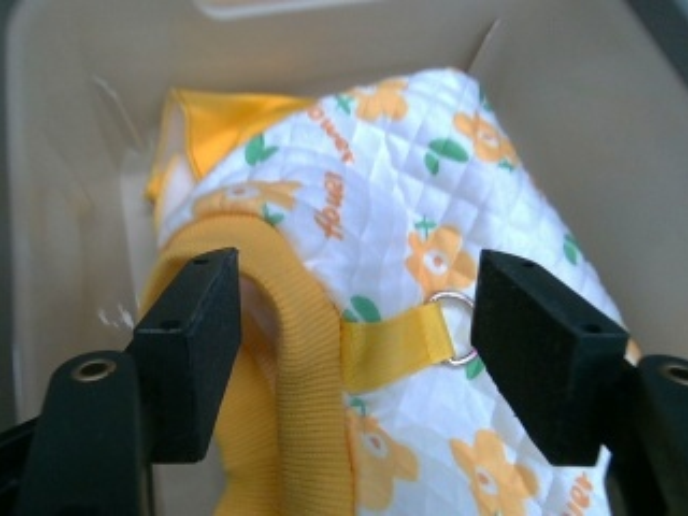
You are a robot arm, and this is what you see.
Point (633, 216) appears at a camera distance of 168 mm.
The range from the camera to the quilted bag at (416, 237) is 167 mm.
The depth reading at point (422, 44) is 201 mm.
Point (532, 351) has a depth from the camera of 81 mm.
